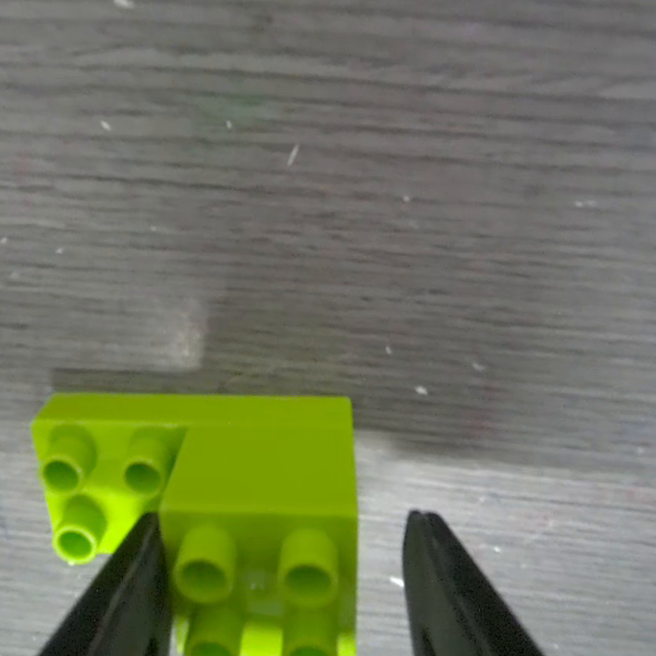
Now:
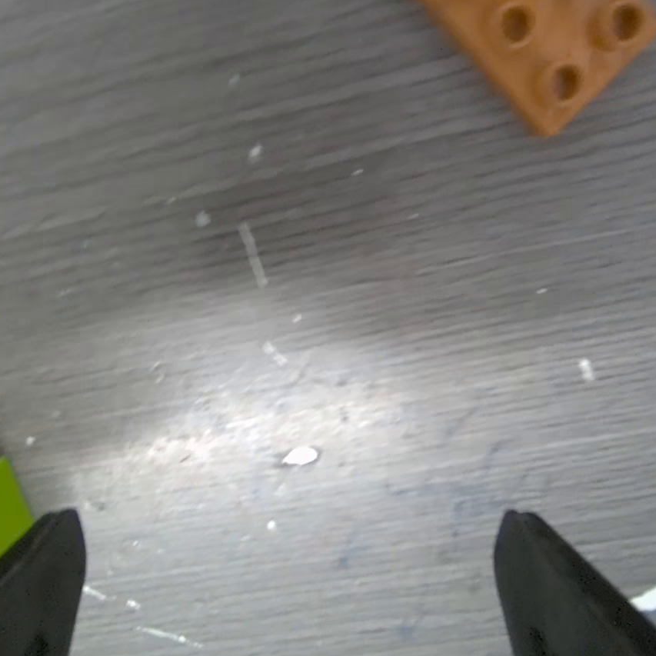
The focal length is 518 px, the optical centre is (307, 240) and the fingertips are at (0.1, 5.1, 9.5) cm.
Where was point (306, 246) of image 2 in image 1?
out of view
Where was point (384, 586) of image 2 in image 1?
out of view
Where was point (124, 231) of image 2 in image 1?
out of view
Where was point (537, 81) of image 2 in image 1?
out of view
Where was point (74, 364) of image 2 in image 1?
[543, 309]
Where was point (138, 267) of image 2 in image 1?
out of view
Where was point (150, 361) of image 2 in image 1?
[654, 336]
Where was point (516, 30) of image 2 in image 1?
out of view
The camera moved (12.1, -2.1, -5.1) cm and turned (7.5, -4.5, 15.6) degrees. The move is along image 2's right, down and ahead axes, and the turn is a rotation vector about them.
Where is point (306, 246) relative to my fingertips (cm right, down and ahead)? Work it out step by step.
In image 1: out of view, so can't triangulate
Depth by eye ≈ 13.2 cm
Right of the camera = (x - centre x) · depth / focal length = (306 - 307) · 13.2 / 518 = 0.0 cm
Down from the camera = (y - centre y) · depth / focal length = (246 - 240) · 13.2 / 518 = 0.2 cm
From the fingertips = (right, down, depth) - fingertips = (0.0, 0.2, 13.2) - (0.1, 5.1, 9.5) = (-0.1, -4.9, 3.7) cm
Would the fingertips close on that exact spot? no
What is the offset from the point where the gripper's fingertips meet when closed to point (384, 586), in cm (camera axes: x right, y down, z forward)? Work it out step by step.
In image 1: out of view, so can't triangulate
Depth by eye ≈ 15.0 cm
Right of the camera ≈ 2.3 cm
Down from the camera ≈ 9.3 cm
From the fingertips = (right, down, depth) - fingertips = (2.3, 9.3, 15.0) - (0.1, 5.1, 9.5) = (2.2, 4.2, 5.5) cm
Would the fingertips close on that exact spot? no
